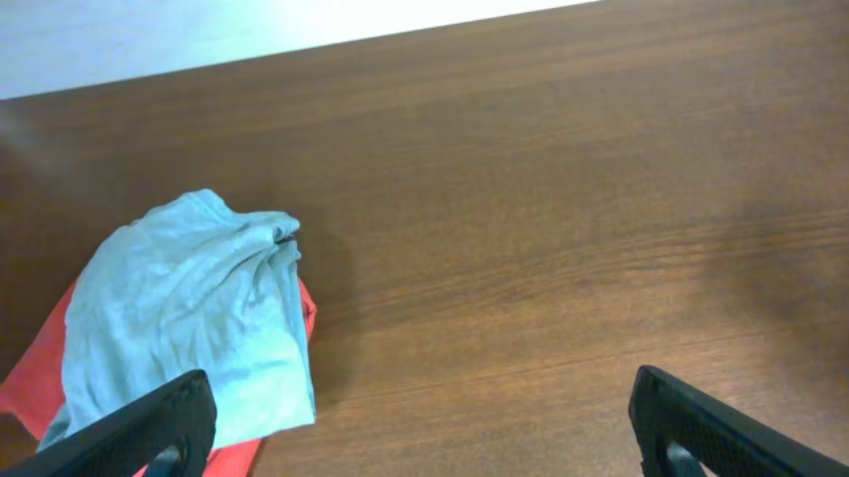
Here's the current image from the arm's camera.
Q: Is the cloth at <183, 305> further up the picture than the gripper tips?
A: yes
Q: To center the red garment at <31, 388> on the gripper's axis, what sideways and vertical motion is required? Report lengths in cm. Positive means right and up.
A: -30.4, -17.7
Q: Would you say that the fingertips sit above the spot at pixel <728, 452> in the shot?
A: yes
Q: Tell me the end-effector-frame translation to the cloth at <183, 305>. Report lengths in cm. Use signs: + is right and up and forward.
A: -17.2, -10.5, 18.2
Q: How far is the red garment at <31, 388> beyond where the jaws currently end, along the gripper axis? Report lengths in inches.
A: 6.8
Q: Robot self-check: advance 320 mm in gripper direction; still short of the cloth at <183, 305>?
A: no
